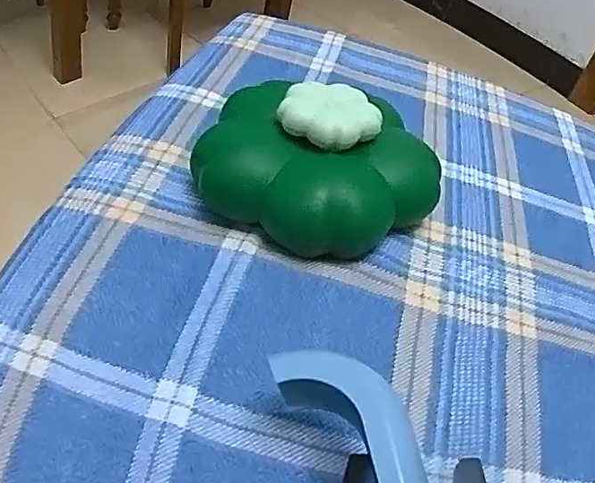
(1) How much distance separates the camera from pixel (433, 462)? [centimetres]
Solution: ~14.4 centimetres.
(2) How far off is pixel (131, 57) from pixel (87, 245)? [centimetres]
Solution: ~139.1 centimetres.
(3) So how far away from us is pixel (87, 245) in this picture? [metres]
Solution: ~0.184 metres.
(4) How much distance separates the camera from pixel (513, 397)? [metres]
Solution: ~0.163 metres.
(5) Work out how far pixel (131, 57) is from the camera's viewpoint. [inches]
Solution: ~55.8 inches.
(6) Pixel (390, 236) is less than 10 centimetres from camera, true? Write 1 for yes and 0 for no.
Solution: 0
